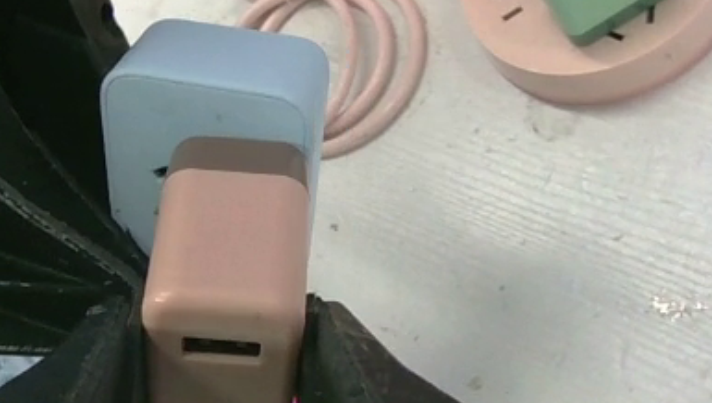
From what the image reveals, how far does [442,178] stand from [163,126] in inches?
8.32

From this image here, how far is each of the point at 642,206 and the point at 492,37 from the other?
8.6cm

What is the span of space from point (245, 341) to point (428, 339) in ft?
0.723

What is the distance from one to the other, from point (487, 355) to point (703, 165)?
0.106 meters

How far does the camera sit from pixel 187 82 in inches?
6.04

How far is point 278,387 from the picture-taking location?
0.421 ft

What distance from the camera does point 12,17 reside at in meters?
0.181

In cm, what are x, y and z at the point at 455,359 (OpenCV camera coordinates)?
(3.9, 6.4, 33.3)

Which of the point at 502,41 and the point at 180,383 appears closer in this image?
the point at 180,383

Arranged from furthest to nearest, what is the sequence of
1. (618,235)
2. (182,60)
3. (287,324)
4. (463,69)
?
(463,69) > (618,235) > (182,60) > (287,324)

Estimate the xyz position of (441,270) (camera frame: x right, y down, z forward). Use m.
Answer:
(0.034, 0.029, 0.345)

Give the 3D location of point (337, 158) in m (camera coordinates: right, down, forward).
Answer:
(-0.010, -0.020, 0.382)

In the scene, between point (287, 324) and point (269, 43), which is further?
point (269, 43)

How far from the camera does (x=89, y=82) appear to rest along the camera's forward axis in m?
0.187

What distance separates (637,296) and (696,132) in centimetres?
6.5

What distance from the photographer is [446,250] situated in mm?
347

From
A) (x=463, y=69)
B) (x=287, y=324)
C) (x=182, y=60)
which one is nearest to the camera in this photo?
(x=287, y=324)

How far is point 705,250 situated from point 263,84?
209 mm

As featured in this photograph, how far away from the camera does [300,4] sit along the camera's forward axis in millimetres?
413

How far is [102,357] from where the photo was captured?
0.342 ft

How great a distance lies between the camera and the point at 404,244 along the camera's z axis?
356mm

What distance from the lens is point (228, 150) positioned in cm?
15.0

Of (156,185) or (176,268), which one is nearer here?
(176,268)
